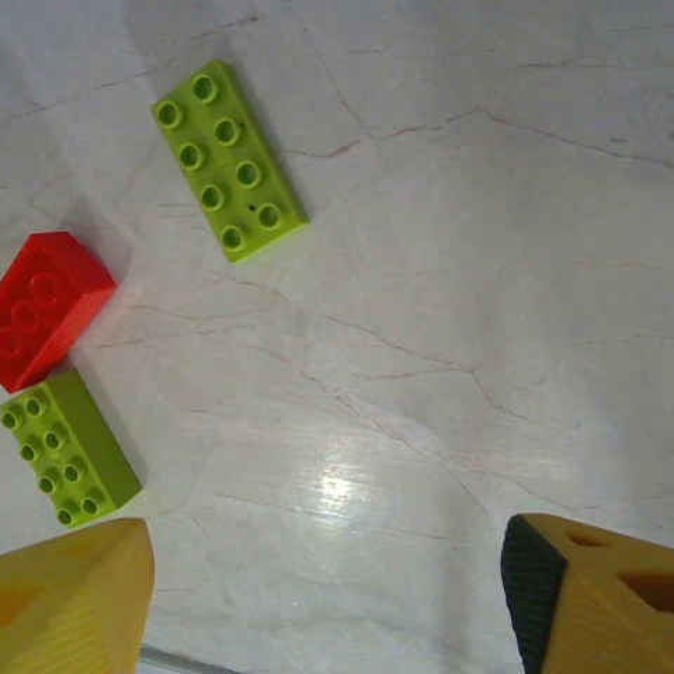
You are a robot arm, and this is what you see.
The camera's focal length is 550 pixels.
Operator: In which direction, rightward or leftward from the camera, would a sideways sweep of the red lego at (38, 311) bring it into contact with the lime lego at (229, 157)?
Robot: Rightward
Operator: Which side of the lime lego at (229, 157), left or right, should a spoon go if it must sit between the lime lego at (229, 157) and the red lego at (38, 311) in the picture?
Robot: Left
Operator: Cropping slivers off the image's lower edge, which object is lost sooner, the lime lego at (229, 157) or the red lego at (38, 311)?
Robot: The red lego
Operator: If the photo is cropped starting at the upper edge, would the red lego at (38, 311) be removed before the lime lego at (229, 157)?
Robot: No
